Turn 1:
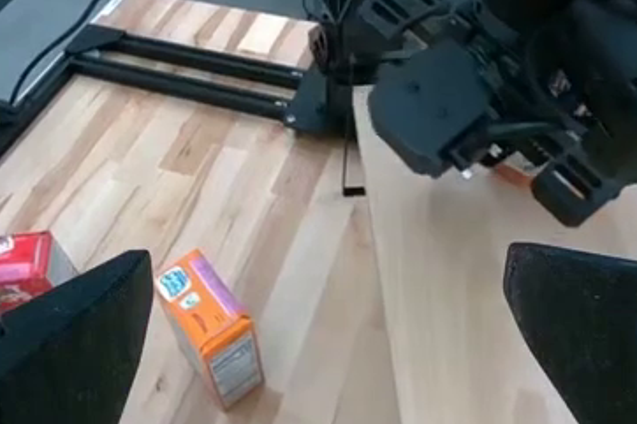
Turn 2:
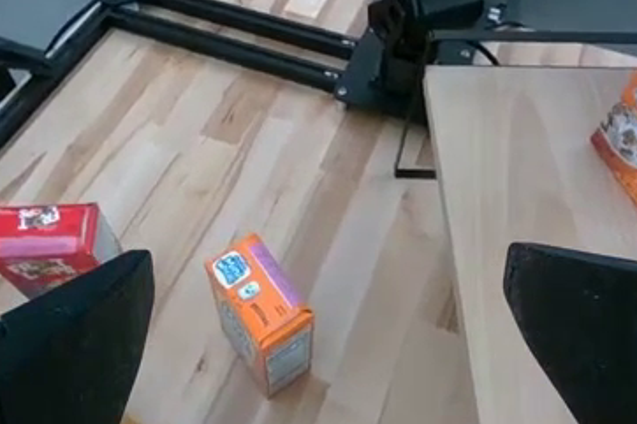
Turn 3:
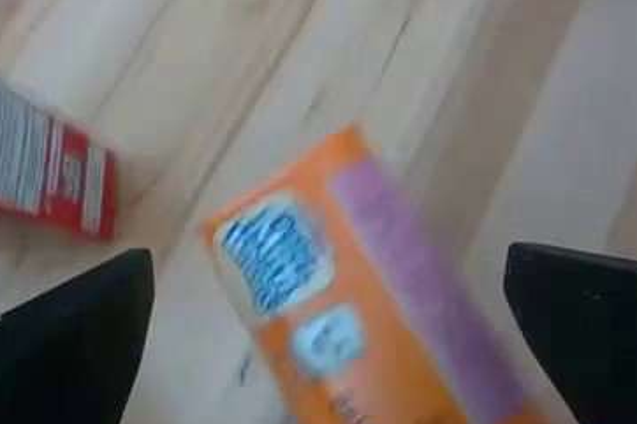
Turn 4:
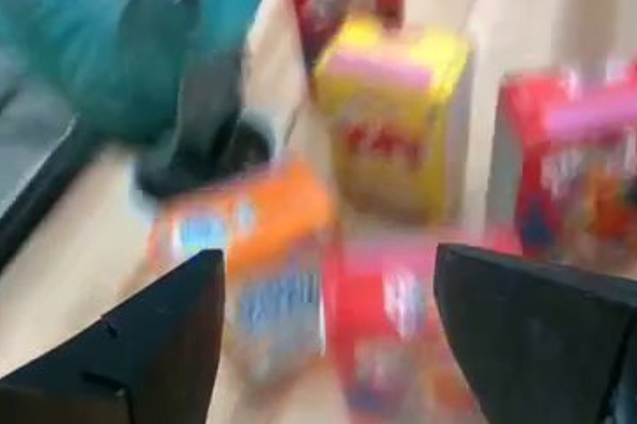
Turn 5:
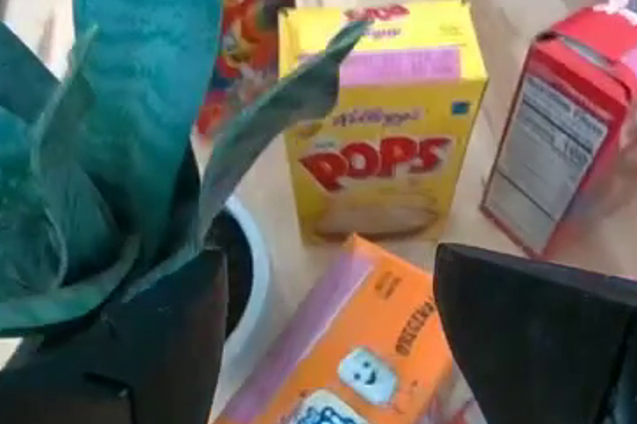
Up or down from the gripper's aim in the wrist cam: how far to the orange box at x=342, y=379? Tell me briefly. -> A correction of 48 mm down.
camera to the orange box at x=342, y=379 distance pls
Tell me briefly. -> The camera is 152 mm from the orange box at x=342, y=379.
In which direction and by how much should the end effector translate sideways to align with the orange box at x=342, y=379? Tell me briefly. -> My estimate is 8 mm right.
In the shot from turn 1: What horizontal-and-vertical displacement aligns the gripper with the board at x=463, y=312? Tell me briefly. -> 105 mm right and 144 mm down.
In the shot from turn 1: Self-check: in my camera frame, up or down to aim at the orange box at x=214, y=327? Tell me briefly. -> Direction: down.
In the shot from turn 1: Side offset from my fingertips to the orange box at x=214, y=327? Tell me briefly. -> About 51 mm left, I think.
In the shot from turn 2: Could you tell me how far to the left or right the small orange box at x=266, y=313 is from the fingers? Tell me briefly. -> About 16 mm left, I think.
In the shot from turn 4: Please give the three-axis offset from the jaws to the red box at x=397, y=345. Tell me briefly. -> Go 36 mm right, 79 mm down and 83 mm forward.
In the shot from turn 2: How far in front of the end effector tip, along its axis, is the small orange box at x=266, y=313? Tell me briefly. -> The small orange box at x=266, y=313: 209 mm.
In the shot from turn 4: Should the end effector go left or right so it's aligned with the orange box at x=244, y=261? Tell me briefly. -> The orange box at x=244, y=261? left.
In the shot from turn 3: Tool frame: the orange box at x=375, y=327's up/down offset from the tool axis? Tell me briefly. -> I'd say 7 mm down.
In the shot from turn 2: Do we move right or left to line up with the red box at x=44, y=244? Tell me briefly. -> Left, as far as I can tell.
